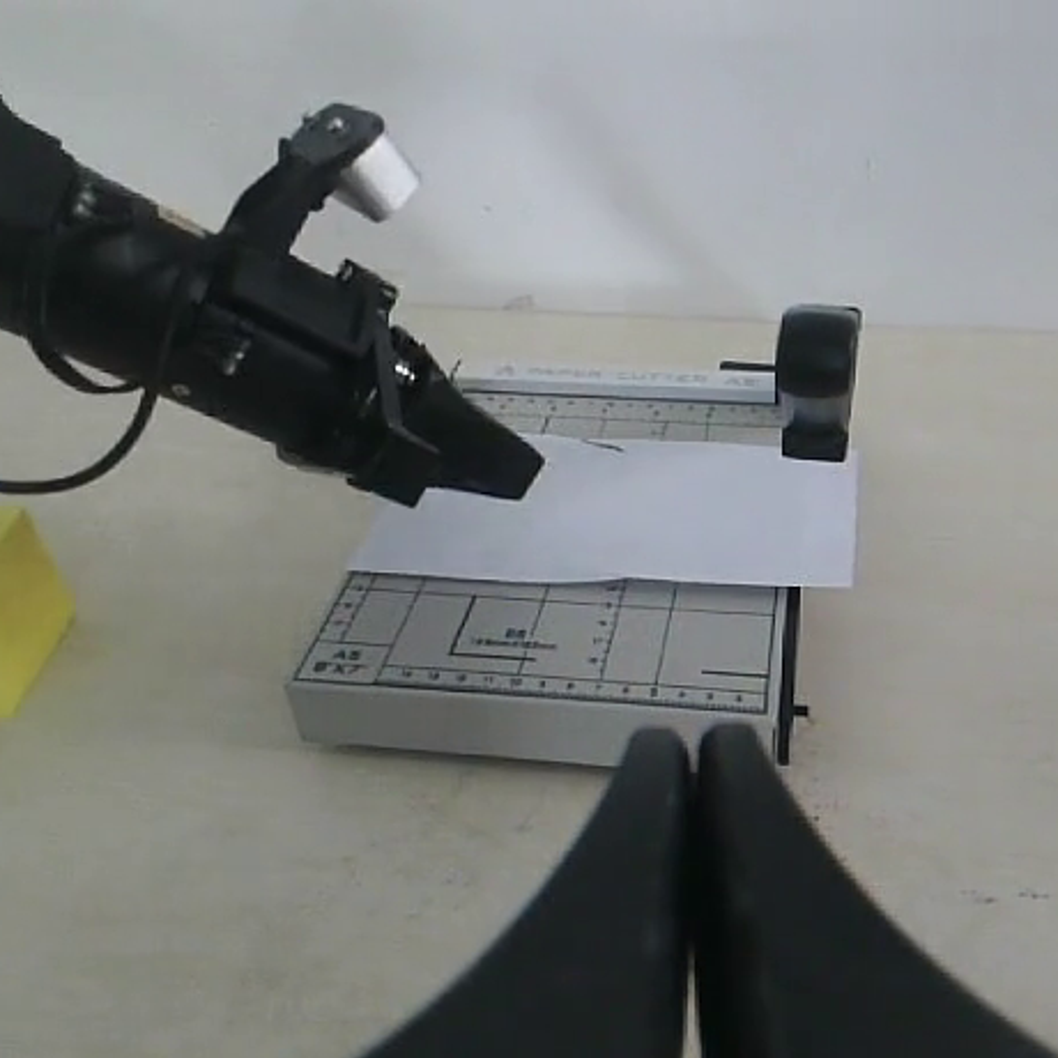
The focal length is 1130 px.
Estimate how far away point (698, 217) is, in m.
0.659
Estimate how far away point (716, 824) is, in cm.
9.4
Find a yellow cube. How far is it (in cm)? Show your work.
Pixel: (19, 599)
Opposite edges: (20, 511), (20, 704)
Size in the image = 704 - 511 = 193 px
Real size ≈ 7.7 cm
Depth = focal length × real size / size in the image = 1130 × 7.7 / 193 = 45.1 cm
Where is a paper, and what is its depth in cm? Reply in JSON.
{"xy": [684, 511], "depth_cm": 48.0}
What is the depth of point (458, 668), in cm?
41.1
